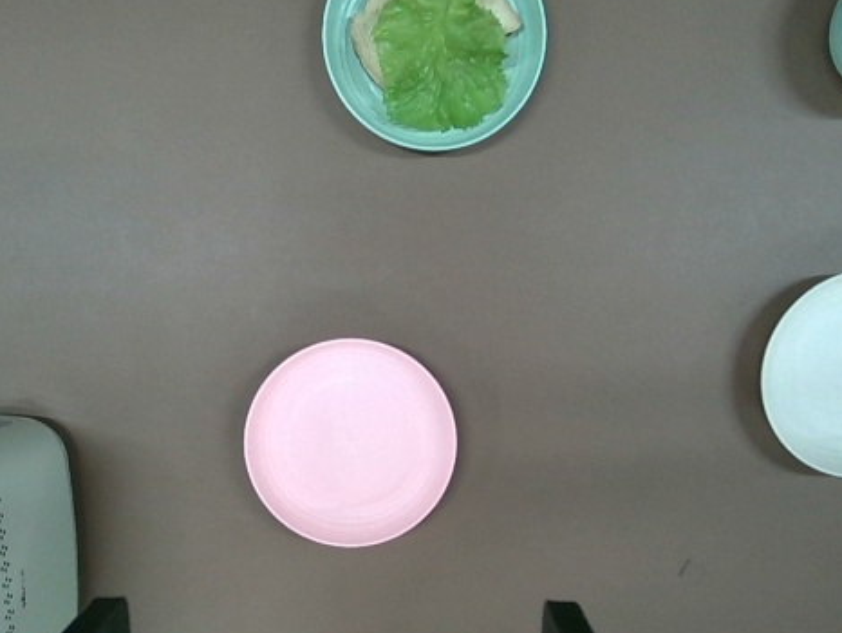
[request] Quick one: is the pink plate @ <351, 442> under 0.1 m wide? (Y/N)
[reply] N
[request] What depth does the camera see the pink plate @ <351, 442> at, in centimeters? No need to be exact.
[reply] Looks like 68 cm.
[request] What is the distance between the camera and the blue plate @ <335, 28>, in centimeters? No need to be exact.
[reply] It's about 62 cm away.
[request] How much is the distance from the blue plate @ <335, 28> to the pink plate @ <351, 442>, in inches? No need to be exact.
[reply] 15 in
